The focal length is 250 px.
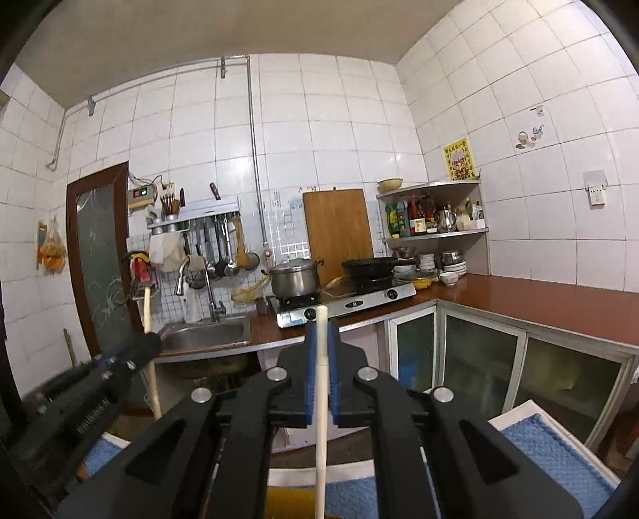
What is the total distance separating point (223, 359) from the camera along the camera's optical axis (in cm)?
96.7

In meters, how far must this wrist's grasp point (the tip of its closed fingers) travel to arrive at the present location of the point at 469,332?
1.13

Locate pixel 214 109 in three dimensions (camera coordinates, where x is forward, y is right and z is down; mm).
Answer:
(1346, -731, -1052)

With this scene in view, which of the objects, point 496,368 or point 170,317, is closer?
point 496,368

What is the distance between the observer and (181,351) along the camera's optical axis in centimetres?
88.7

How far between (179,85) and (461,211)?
2195 mm

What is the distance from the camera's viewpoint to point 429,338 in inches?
46.09

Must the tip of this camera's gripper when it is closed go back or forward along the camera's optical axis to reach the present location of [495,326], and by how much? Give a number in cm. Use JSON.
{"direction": "forward", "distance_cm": 66.1}

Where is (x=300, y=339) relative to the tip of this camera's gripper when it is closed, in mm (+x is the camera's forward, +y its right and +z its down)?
(843, -83, 280)

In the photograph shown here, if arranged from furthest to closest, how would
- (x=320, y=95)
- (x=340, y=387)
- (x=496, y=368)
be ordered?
(x=320, y=95)
(x=496, y=368)
(x=340, y=387)

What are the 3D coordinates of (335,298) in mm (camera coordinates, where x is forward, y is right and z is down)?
(1161, 74, 172)

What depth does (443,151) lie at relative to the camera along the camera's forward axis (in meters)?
1.56

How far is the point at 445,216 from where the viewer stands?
4.524 ft

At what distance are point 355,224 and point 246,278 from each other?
782mm

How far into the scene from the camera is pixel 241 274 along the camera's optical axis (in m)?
1.42

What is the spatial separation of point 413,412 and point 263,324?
118.2cm

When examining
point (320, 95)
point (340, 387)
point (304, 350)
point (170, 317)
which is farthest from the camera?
point (320, 95)

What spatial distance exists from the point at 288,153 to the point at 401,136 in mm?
951

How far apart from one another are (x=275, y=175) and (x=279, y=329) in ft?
3.14

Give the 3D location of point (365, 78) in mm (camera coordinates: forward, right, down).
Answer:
(1641, 384, -1566)

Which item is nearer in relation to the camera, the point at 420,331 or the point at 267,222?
the point at 420,331

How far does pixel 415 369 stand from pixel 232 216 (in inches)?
53.57

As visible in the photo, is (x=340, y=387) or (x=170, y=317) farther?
(x=170, y=317)

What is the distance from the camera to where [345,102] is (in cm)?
159.9

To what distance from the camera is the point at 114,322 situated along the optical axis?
1.24m

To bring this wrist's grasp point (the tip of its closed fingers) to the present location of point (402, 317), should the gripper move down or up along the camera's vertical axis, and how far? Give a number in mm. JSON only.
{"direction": "down", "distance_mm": 230}

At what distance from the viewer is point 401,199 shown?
5.211 feet
